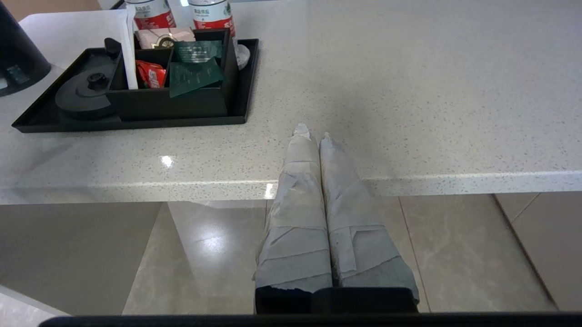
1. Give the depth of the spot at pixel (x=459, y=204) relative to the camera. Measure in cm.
135.4 cm.
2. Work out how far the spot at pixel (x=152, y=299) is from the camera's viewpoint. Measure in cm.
115.4 cm.
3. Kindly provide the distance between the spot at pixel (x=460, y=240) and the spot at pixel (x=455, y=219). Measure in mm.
97 mm.
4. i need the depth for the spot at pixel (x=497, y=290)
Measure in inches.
43.7 in.
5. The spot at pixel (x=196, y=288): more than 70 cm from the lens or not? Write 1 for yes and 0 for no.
1
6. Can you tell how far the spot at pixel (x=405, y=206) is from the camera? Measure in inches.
52.9 in.
